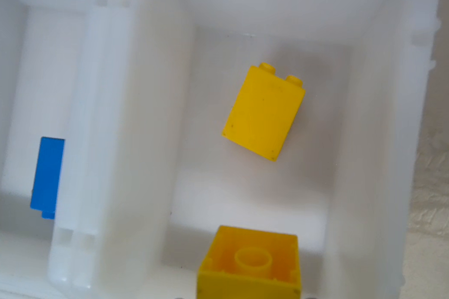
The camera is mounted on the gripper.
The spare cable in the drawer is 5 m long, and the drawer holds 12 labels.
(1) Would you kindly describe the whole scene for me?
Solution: The photo looks down into white plastic containers placed side by side. A yellow toy brick lies in the one on the right, and another yellow brick appears close to the camera at the bottom edge. A blue brick is partly visible in the container on the left.
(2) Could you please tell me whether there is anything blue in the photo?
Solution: Yes, there is.
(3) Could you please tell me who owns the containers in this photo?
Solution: I can't tell that from the photo.
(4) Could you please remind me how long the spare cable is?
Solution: It is 5 m long.
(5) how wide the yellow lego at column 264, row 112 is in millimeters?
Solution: about 32 mm
